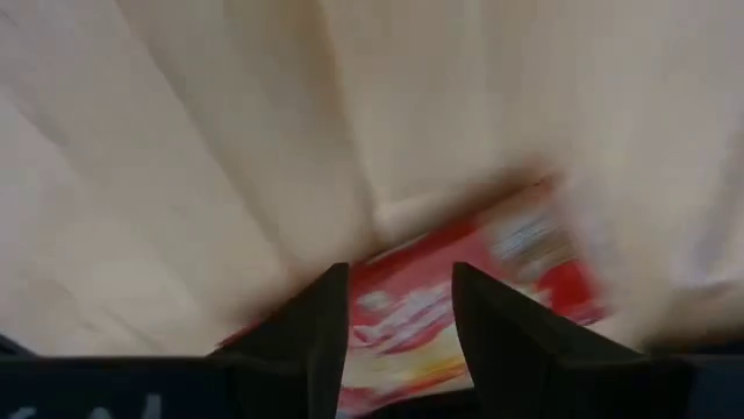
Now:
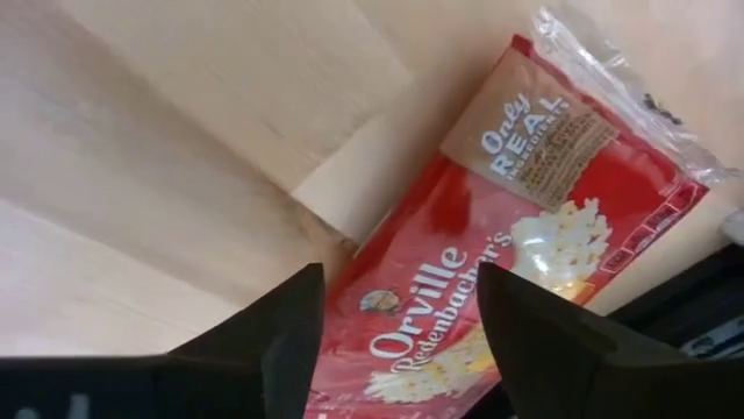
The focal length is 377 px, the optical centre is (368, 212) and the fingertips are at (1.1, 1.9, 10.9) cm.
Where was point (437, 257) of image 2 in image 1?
[429, 288]
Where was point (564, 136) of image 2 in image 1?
[543, 247]
